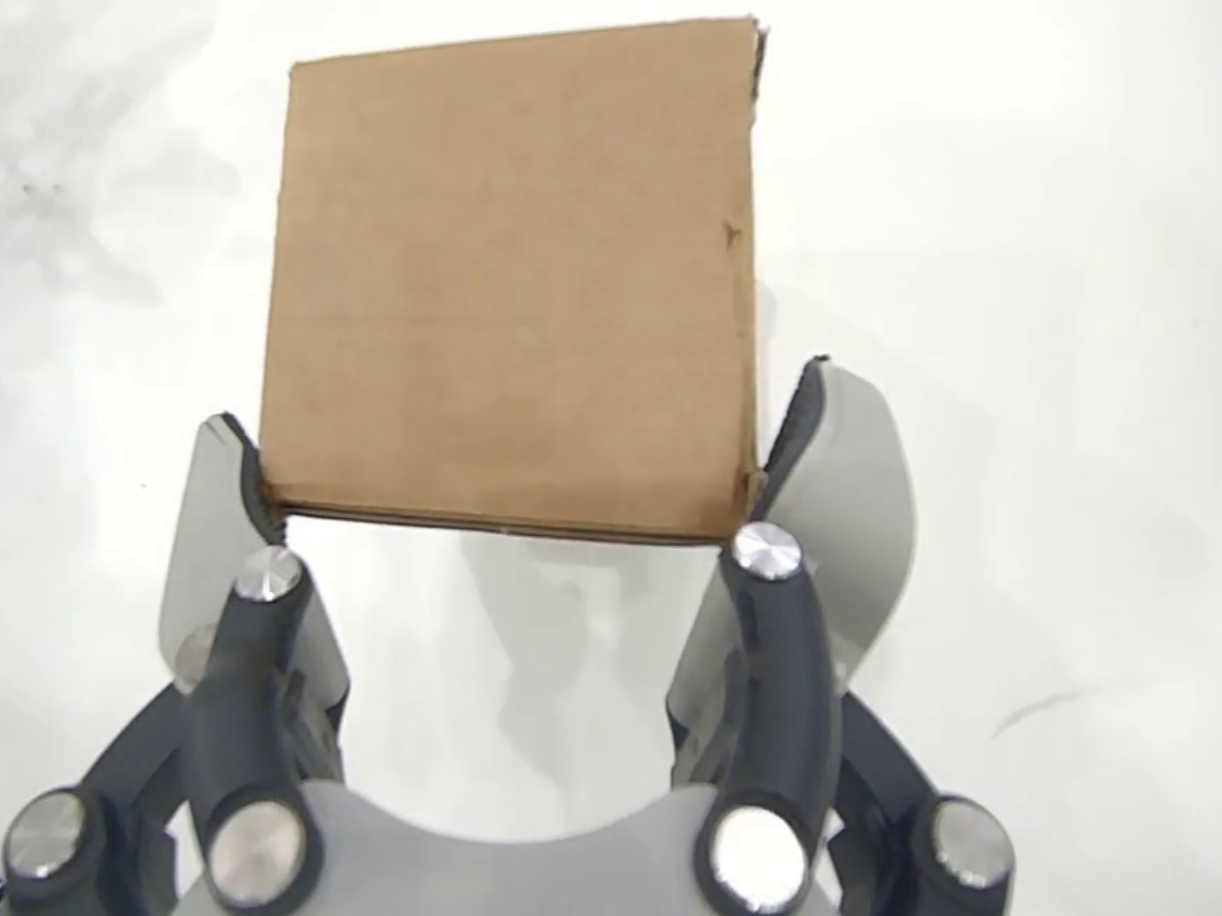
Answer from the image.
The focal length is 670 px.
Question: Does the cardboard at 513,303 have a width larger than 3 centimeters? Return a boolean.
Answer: True

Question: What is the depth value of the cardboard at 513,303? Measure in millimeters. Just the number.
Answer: 103

